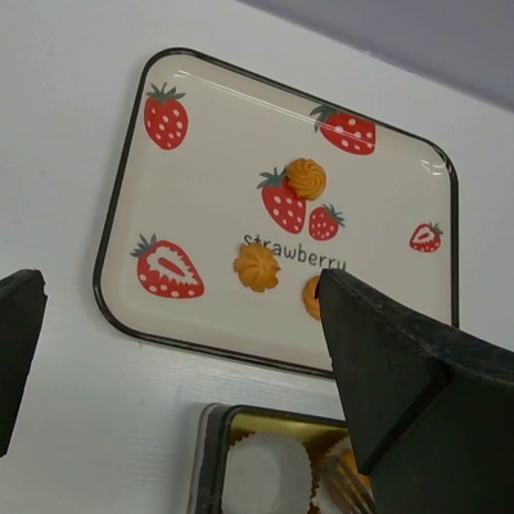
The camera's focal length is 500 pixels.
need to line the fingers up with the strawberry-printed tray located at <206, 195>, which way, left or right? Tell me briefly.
Hmm, right.
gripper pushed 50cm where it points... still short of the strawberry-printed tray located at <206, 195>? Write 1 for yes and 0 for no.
0
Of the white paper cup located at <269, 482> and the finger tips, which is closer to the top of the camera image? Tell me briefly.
The finger tips are nearer the top of the camera image than the white paper cup located at <269, 482>.
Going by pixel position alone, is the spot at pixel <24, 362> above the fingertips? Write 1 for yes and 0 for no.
0.
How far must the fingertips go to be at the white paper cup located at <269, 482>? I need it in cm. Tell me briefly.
29.4cm in a straight line.
